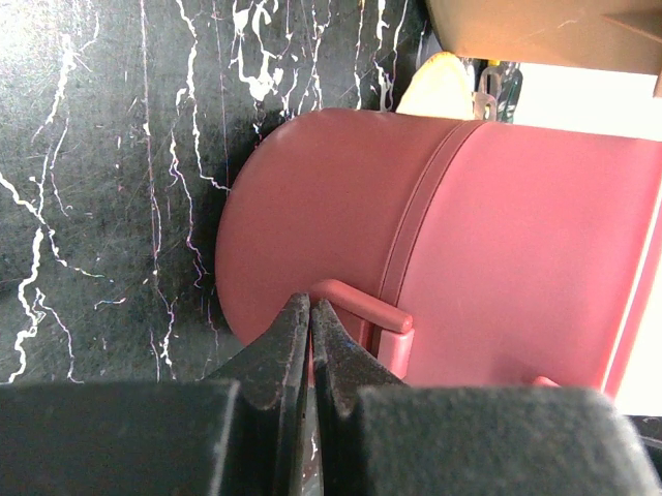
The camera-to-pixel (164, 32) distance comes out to 6.4 inches.
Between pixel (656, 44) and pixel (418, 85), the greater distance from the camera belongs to pixel (418, 85).
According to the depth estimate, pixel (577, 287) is 4.8 inches from the camera.
